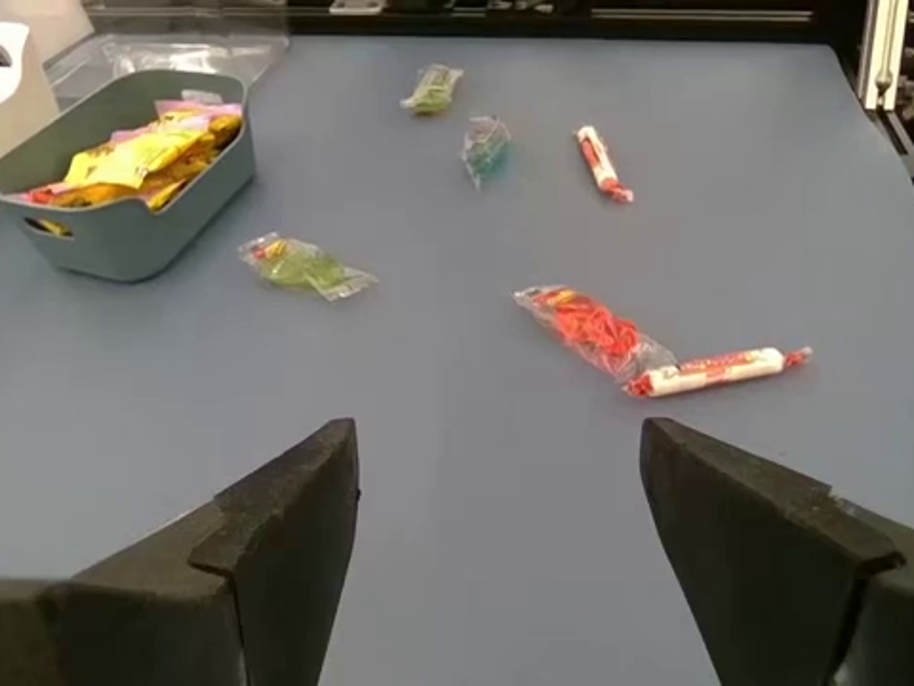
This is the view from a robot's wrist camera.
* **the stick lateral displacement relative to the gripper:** Right by 11.2 centimeters
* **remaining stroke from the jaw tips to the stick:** 16.1 centimeters
